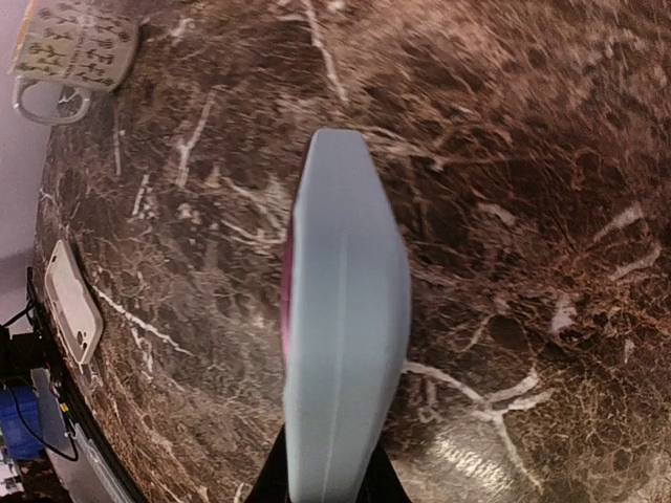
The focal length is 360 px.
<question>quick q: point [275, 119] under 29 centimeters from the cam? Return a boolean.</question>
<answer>true</answer>
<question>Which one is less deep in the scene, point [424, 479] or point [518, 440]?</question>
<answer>Point [518, 440] sits closer.</answer>
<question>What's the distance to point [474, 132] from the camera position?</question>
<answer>Depth: 12.9 centimeters.</answer>
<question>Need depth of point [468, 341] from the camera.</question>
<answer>It's about 13.2 centimeters away.</answer>
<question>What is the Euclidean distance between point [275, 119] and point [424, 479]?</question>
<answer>Close to 19.7 centimeters.</answer>
